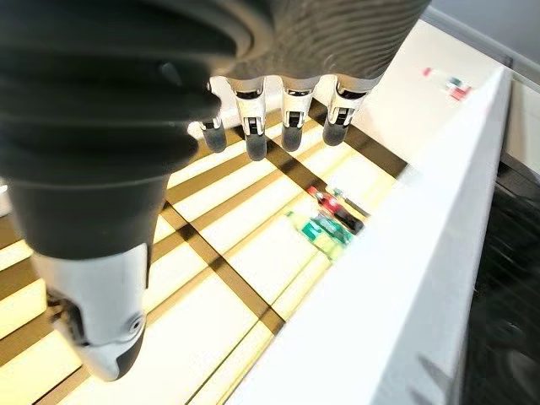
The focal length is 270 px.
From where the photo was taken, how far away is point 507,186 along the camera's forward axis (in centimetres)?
47.9

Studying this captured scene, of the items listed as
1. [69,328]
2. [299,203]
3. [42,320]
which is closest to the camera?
[69,328]

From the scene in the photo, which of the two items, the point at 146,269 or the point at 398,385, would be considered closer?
the point at 146,269

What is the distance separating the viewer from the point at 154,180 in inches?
2.79

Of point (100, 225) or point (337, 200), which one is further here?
point (337, 200)

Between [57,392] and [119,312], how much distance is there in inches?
30.39

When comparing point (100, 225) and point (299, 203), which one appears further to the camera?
point (299, 203)

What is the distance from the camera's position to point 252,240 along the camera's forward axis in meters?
0.921

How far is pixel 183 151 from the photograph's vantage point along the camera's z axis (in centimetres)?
7.3

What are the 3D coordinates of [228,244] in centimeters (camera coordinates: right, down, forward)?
(-10.0, 10.1, 92.2)

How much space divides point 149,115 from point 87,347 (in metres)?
0.085

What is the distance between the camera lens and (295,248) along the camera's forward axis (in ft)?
3.077

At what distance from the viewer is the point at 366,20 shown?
73mm

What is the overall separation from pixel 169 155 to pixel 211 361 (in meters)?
0.805

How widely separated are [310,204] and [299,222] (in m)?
0.124

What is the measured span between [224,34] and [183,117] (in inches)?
0.83

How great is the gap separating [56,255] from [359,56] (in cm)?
10.9

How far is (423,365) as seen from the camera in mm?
163

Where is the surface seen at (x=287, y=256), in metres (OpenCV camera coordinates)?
(0.103, 0.143, 0.909)

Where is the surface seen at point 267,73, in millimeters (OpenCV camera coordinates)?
(4, -49, 92)

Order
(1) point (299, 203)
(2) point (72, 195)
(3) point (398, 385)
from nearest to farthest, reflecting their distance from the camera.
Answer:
1. (2) point (72, 195)
2. (3) point (398, 385)
3. (1) point (299, 203)

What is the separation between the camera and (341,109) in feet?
0.454

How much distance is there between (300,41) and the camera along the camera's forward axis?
0.256 ft
